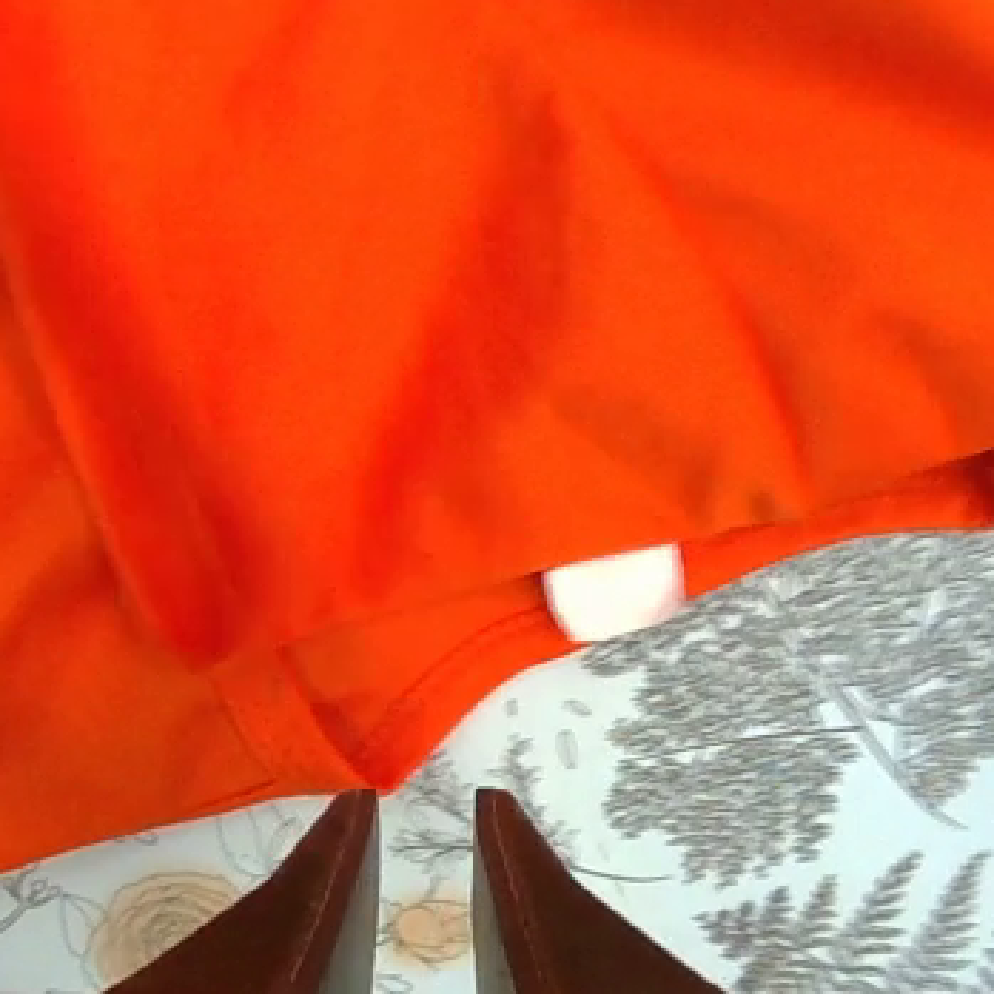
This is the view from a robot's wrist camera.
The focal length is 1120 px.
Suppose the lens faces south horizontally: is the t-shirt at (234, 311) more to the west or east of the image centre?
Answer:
east
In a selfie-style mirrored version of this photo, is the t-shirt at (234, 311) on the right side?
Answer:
yes
